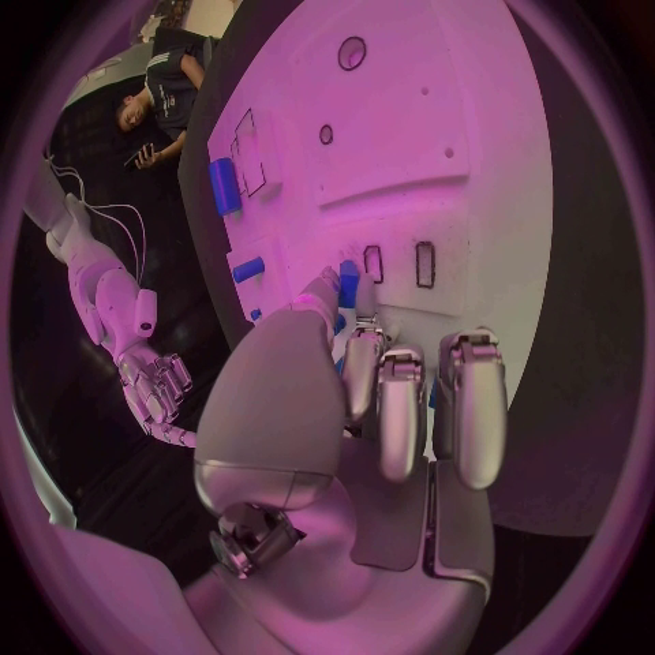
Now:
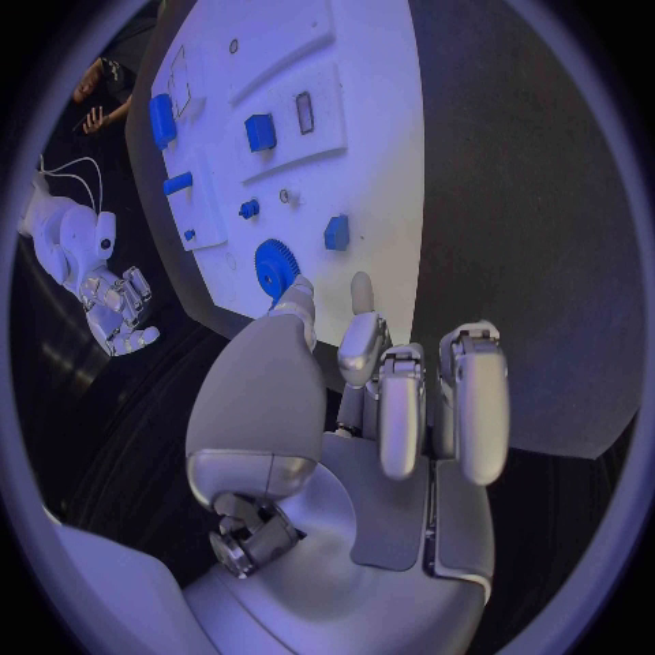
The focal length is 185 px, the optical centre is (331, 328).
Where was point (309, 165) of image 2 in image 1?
[415, 312]
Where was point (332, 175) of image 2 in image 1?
[440, 331]
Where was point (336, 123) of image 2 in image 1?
[459, 289]
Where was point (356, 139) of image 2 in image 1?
[474, 307]
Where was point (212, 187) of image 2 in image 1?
[287, 281]
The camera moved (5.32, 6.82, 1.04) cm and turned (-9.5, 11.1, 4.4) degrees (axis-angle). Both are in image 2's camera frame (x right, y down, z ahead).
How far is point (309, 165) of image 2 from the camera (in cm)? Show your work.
In image 1: (415, 312)
Lens distortion: too large to triangulate
Depth by eye ≈ 12.5 cm
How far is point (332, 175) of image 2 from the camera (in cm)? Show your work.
In image 1: (440, 331)
Lens distortion: too large to triangulate
Depth by eye ≈ 12.2 cm
